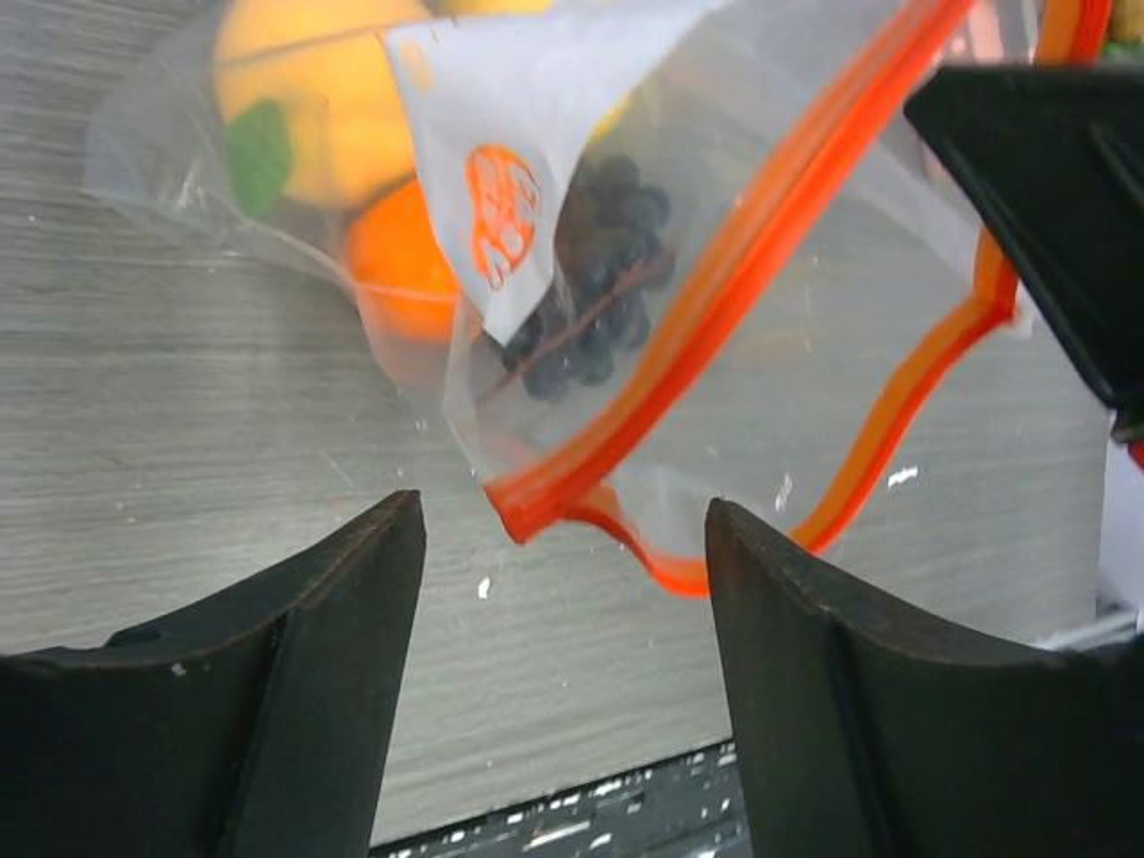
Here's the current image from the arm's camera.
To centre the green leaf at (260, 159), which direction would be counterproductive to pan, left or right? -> right
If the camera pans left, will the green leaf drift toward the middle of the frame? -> yes
